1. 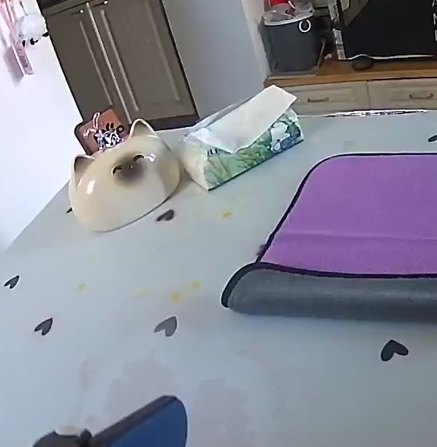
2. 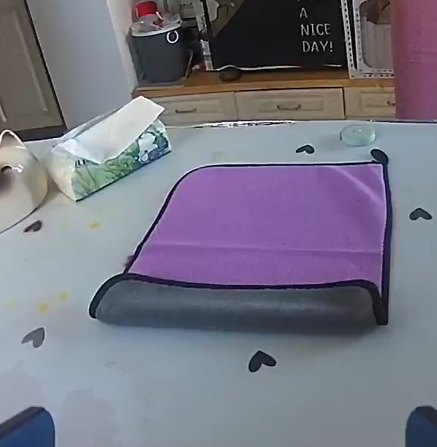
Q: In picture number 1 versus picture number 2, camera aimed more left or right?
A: Left
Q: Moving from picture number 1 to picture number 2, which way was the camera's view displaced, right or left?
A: Right
